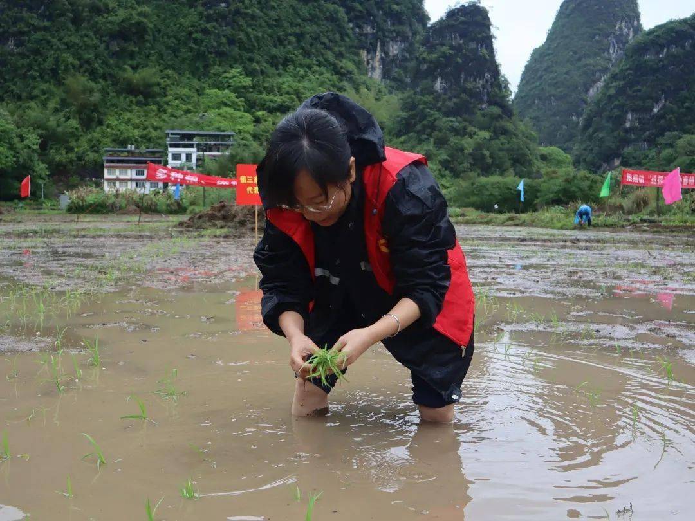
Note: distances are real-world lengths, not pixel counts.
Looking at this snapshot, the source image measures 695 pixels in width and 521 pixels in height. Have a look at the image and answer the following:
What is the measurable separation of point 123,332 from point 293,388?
53.9 inches

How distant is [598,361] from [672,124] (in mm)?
55397

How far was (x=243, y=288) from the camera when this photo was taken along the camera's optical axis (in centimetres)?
552

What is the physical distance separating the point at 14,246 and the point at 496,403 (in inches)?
386

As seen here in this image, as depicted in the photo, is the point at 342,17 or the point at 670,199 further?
the point at 342,17

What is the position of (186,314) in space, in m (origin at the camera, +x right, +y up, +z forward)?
(-1.01, -0.34, 4.20)

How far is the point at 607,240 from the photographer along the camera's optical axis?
43.3ft

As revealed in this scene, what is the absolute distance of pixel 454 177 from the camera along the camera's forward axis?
152 ft

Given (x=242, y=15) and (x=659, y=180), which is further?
(x=242, y=15)

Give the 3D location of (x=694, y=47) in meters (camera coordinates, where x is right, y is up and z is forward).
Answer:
(28.39, 17.45, 54.69)

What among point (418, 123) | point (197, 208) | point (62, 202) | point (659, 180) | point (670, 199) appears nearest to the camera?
point (670, 199)

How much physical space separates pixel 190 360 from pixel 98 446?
42.8 inches

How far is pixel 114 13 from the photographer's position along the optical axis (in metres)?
58.9

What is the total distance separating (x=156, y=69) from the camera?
2283 inches

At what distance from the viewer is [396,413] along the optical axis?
7.80 feet

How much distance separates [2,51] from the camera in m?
53.8

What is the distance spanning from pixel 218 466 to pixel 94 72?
59.8 metres

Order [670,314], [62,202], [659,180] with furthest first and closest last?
1. [62,202]
2. [659,180]
3. [670,314]

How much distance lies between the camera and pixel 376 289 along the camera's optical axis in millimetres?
2150

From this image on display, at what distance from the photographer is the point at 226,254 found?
30.1 feet

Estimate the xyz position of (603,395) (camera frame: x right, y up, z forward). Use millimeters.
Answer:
(977, -518, 2555)

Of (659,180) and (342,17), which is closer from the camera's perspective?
(659,180)

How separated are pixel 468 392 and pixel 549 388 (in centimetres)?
34
